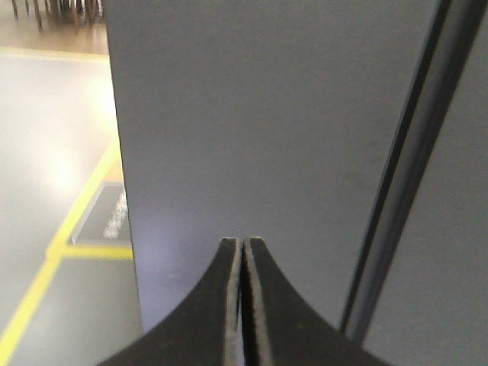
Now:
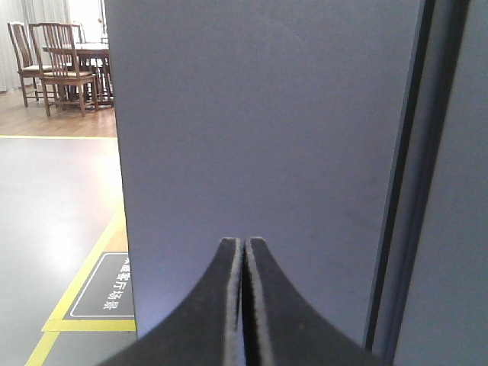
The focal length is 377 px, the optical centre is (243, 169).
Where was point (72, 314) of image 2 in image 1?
[74, 240]
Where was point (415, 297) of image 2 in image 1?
[402, 255]
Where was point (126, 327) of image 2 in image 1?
[125, 255]
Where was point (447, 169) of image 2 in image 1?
[452, 139]
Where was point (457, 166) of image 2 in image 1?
[462, 138]
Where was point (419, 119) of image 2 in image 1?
[431, 85]
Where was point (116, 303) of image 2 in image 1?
[115, 232]
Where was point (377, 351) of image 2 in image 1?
[360, 298]
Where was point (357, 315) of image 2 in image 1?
[344, 268]
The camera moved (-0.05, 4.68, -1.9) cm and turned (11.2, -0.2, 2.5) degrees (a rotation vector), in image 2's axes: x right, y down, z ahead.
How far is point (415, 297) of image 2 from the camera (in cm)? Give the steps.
In image 1: (402, 255)
Lens distortion: small
With the camera's turn undone = (402, 255) rotated by (-11.2, 0.2, -2.5) degrees = (420, 330)
Disparity in y = 330 − 297 = 33 px
Pixels from centre = 330 − 169 = 161 px
Depth = (focal length × move down − pixels from centre × move ahead) ÷ disparity = (377 × 4.68 − 161 × (-1.9)) ÷ 33 = (1764.36 − (-305.9)) ÷ 33 = 2070.26 ÷ 33 = 62.7 cm
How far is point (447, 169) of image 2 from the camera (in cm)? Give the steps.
In image 1: (452, 139)
Lens distortion: small
With the camera's turn undone = (452, 139) rotated by (-11.2, 0.2, -2.5) degrees = (454, 204)
Disparity in y = 204 − 169 = 35 px
Pixels from centre = 204 − 169 = 35 px
Depth = (focal length × move down − pixels from centre × move ahead) ÷ disparity = (377 × 4.68 − 35 × (-1.9)) ÷ 35 = (1764.36 − (-66.5)) ÷ 35 = 1830.86 ÷ 35 = 52.3 cm
